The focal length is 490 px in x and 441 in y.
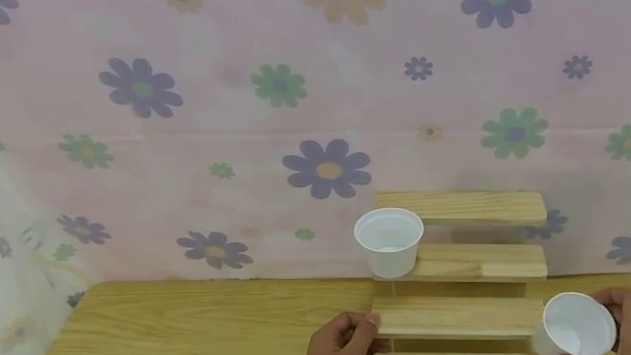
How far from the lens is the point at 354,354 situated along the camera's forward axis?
1.647ft

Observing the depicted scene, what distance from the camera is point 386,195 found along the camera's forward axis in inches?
23.06

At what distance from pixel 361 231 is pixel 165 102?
0.242 metres

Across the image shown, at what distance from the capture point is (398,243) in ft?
1.729

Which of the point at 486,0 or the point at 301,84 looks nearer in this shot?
the point at 486,0

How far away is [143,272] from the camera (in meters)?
0.767

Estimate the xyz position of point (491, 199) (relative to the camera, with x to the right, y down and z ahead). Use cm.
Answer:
(20.6, 2.7, 55.8)

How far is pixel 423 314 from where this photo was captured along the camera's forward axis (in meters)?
0.552

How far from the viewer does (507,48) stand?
450mm

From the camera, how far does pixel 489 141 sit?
1.704 feet

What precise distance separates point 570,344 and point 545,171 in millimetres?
220

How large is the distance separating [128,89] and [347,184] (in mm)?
241

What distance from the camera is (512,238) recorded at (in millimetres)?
617

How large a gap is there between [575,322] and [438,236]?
0.232m

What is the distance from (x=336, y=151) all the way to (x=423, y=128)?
0.102m

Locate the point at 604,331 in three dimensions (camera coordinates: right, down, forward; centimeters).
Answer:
(28.0, 16.6, 42.3)

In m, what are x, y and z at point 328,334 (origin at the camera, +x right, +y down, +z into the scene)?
(0.012, 0.192, 0.535)

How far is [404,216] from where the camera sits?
0.525 m

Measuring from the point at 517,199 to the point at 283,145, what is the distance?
27.6 cm
